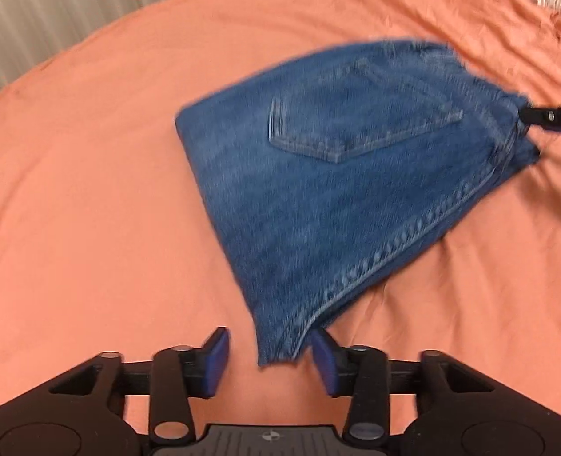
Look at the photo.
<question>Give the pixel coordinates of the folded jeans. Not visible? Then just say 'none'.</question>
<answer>[339, 190]</answer>
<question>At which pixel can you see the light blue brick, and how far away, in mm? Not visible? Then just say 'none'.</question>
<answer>none</answer>
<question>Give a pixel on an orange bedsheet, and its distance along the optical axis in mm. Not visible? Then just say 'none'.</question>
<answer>[69, 206], 297 mm</answer>
